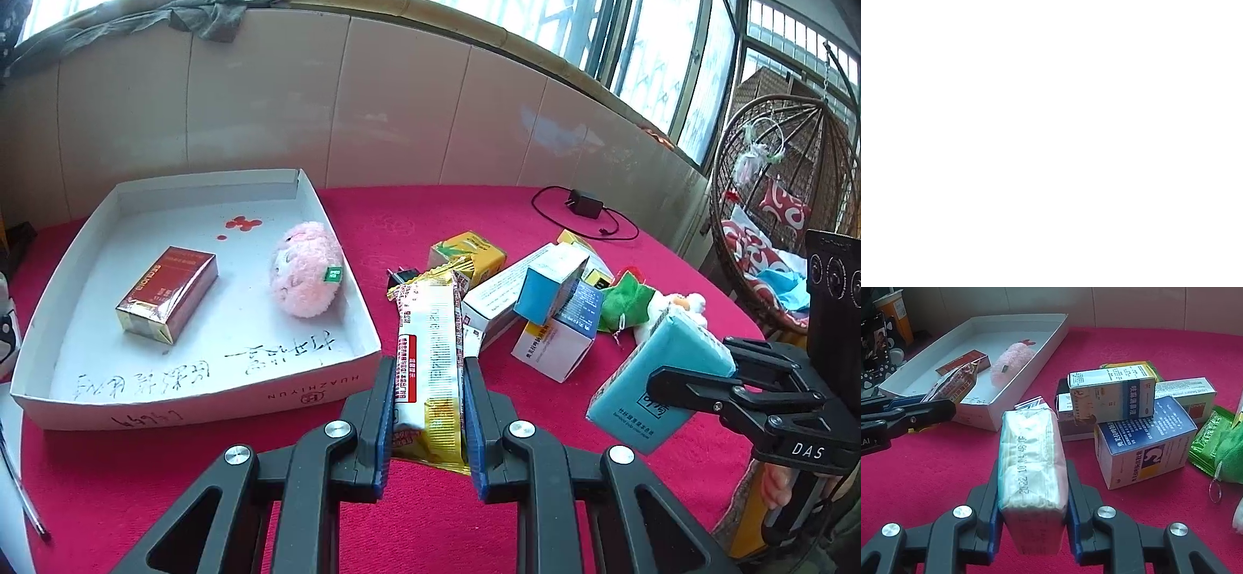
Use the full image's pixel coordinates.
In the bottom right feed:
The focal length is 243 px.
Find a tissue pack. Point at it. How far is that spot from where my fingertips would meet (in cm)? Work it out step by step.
Where the fingertips would meet: at (1036, 470), depth ≈ 12.9 cm
Tissue pack: at (1031, 463), depth ≈ 8.9 cm
Forward = object depth - fingertip depth = 8.9 - 12.9 = -4.0 cm
Right of the fingertips ≈ -0.2 cm
Down from the fingertips ≈ -1.4 cm
Straight-line distance = sqrt(forward^2 + right^2 + down^2) = sqrt((-4.0)^2 + (-0.2)^2 + (-1.4)^2) = 4.2 cm
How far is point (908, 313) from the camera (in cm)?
65.2
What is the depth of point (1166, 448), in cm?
17.2
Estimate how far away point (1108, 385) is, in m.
0.177
